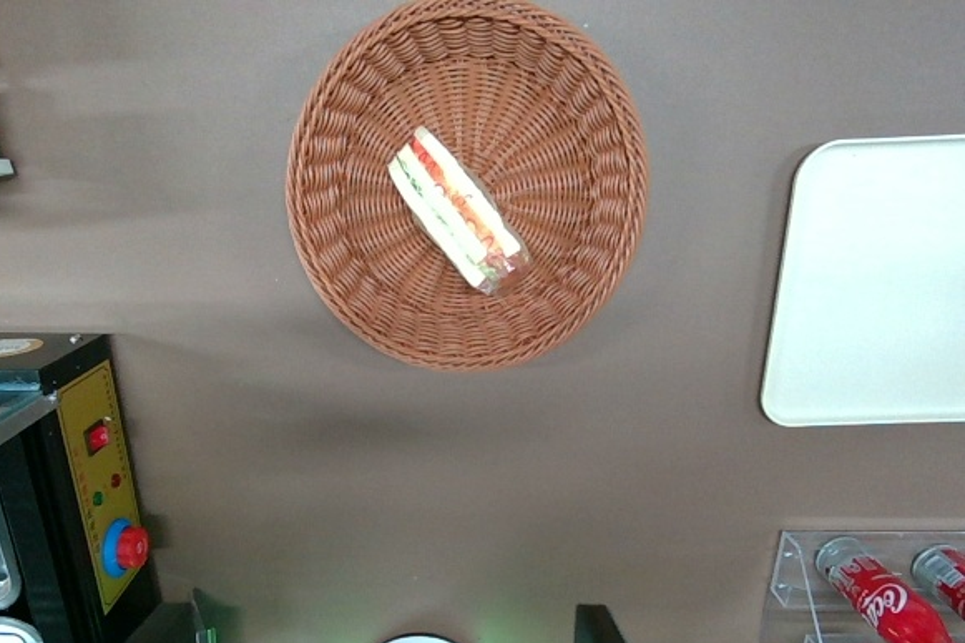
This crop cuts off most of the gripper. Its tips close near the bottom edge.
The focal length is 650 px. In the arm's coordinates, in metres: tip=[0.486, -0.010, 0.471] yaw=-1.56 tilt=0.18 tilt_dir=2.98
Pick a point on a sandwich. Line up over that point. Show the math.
Sandwich: pixel (454, 210)
Where the gripper would land: (437, 294)
Gap right in the image: about 0.016 m
Gap up in the image: about 0.079 m
Image right, in the arm's axes = (cos(yaw), sin(yaw)) = (cos(-1.56), sin(-1.56)) = (0.011, -1.000)
Image up, in the arm's axes = (-sin(yaw), cos(yaw)) = (1.000, 0.011)
Move = gap right * image right + gap up * image up = 0.016 * (0.011, -1.000) + 0.079 * (1.000, 0.011) = (0.079, -0.015) m
Target = tip + move = (0.486, -0.010) + (0.079, -0.015) = (0.565, -0.025) m
Length of the move = sqrt(0.079^2 + (-0.015)^2) = 0.080 m
Already lined up (within 0.02 m)? 0.080 >= 0.02, so no
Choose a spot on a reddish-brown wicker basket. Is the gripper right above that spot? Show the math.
Reddish-brown wicker basket: pixel (352, 283)
Where the gripper would land: (437, 294)
Gap right in the image: about -0.074 m
Gap up in the image: about 0.014 m
Image right, in the arm's axes = (cos(yaw), sin(yaw)) = (cos(-1.56), sin(-1.56)) = (0.011, -1.000)
Image up, in the arm's axes = (-sin(yaw), cos(yaw)) = (1.000, 0.011)
Move = gap right * image right + gap up * image up = -0.074 * (0.011, -1.000) + 0.014 * (1.000, 0.011) = (0.013, 0.074) m
Target = tip + move = (0.486, -0.010) + (0.013, 0.074) = (0.499, 0.064) m
Length of the move = sqrt(0.013^2 + 0.074^2) = 0.075 m
Lined up (within 0.02 m)? 0.075 >= 0.02, so no
